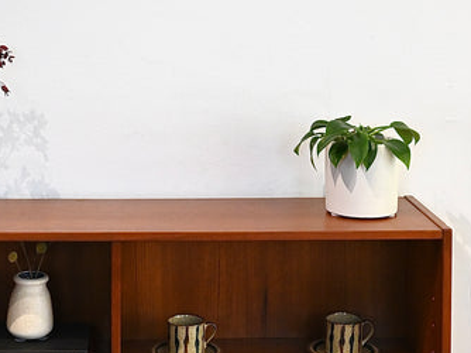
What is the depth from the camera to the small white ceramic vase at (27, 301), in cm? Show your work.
Opposite edges: (29, 270), (29, 340)
Real size across the view ≈ 11.8 cm
Size in pixels = 340 − 270 = 70 px
Focal length ≈ 1220 px
Distance = focal length × real size ÷ size in pixels = 1220 × 11.8 ÷ 70 = 205.7 cm
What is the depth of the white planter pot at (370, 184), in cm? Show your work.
Opposite edges: (324, 182), (400, 182)
Real size across the view ≈ 12.8 cm
Size in pixels = 400 − 324 = 76 px
Distance = focal length × real size ÷ size in pixels = 1220 × 12.8 ÷ 76 = 205.5 cm
